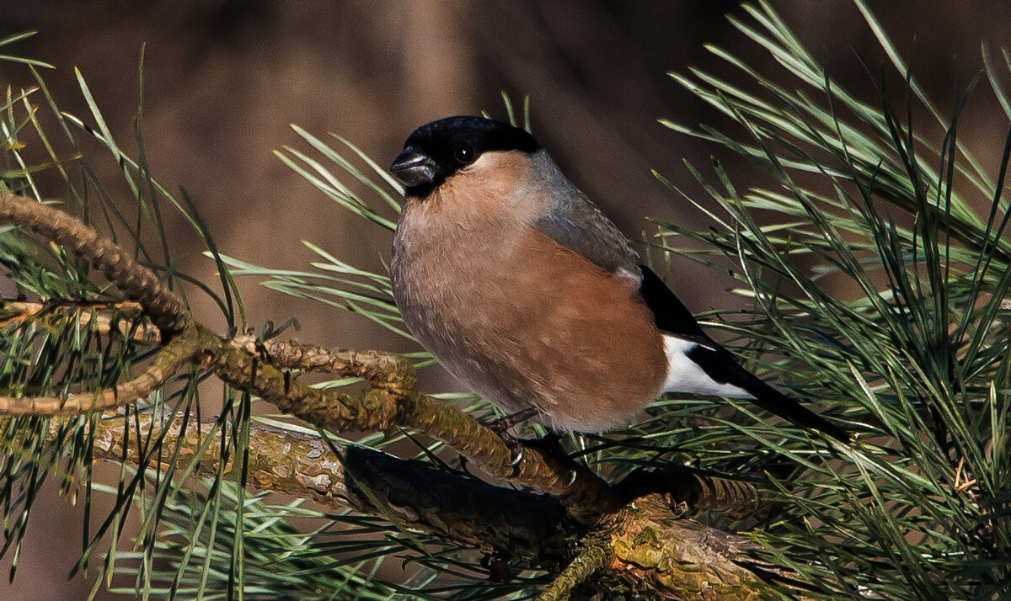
Input: Could a parallel gripper set to 14 cm close around the bird? Answer yes or no.
Output: Yes.
Input: What is the longest dimension of the bird? No need to be exact.
Output: Approx. 15 cm.
